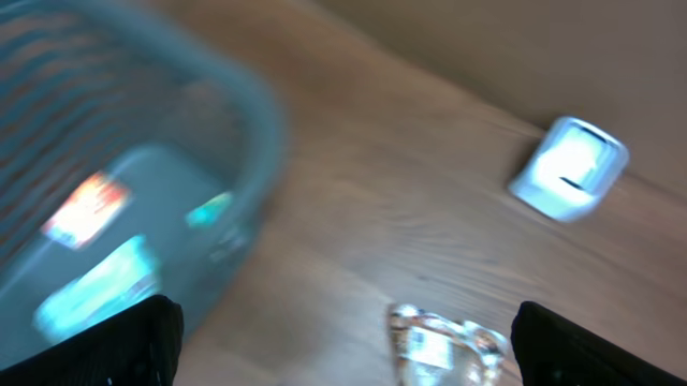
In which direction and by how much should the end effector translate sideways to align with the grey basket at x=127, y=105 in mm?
left by 263 millimetres
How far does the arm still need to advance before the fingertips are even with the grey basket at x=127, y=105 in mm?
~349 millimetres
